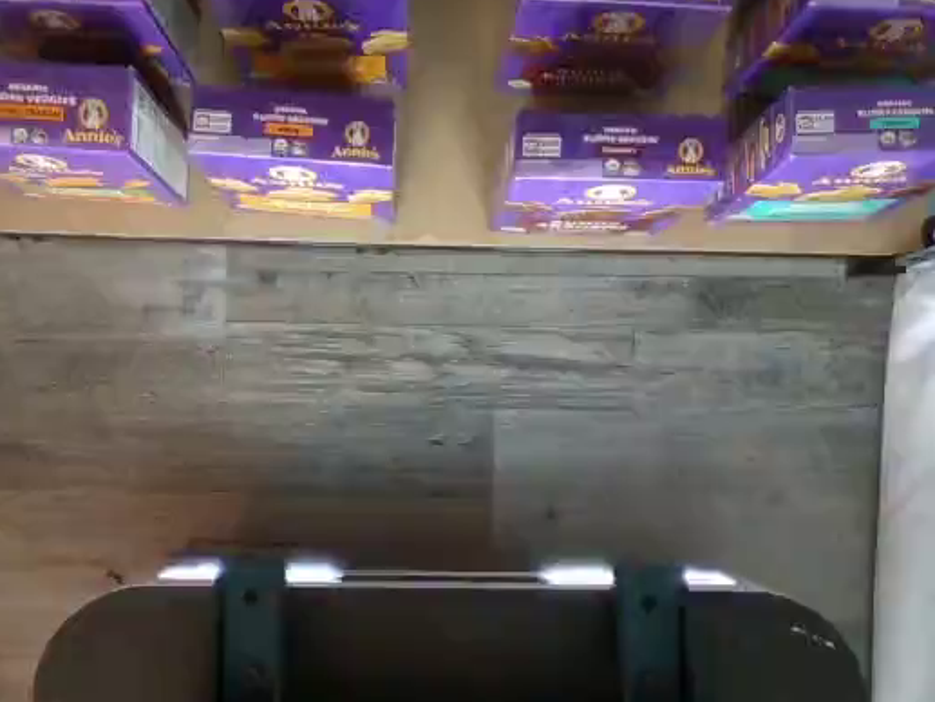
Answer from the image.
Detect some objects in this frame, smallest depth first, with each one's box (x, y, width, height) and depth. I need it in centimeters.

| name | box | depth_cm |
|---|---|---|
| purple snack box | [709, 87, 226, 134] | 73.4 |
| purple snack box | [496, 110, 229, 123] | 73.4 |
| purple snack box | [188, 89, 206, 132] | 74.2 |

